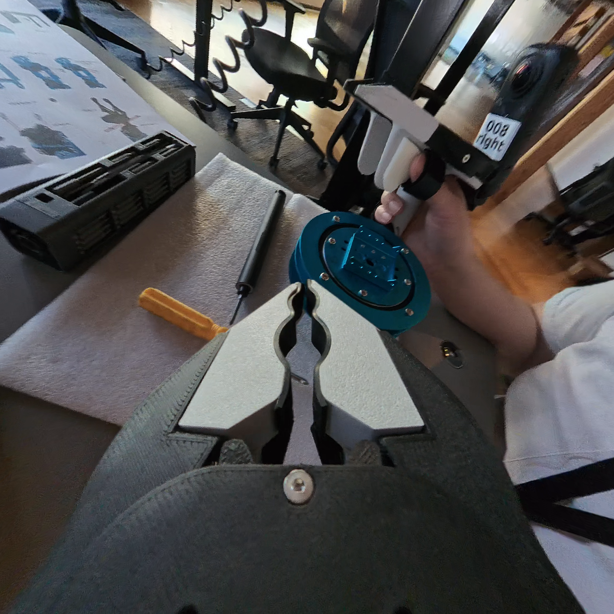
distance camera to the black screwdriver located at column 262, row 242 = 26 cm
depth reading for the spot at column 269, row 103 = 160 cm
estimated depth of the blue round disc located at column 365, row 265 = 19 cm
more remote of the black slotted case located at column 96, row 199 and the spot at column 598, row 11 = the spot at column 598, row 11
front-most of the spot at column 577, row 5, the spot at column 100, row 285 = the spot at column 100, row 285
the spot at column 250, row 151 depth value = 163 cm
